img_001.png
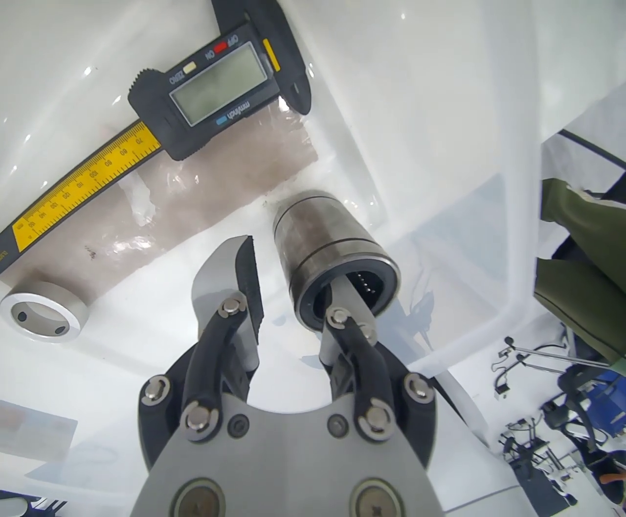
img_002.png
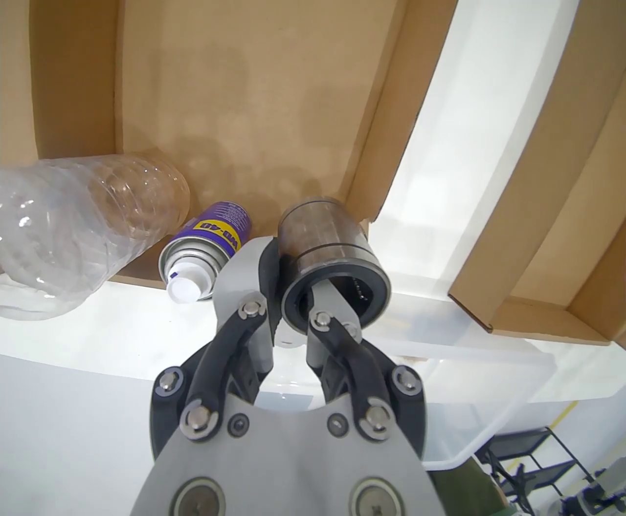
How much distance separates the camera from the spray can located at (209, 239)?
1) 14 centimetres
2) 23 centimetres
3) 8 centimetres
1) 14 centimetres
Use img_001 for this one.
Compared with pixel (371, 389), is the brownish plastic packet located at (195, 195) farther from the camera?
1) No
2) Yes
2) Yes
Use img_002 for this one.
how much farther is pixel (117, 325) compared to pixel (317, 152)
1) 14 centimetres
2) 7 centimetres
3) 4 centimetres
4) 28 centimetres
2) 7 centimetres
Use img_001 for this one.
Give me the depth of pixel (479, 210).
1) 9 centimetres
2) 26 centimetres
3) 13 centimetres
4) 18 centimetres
4) 18 centimetres
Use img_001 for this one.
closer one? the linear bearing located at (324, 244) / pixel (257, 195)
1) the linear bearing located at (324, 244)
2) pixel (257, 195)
1) the linear bearing located at (324, 244)
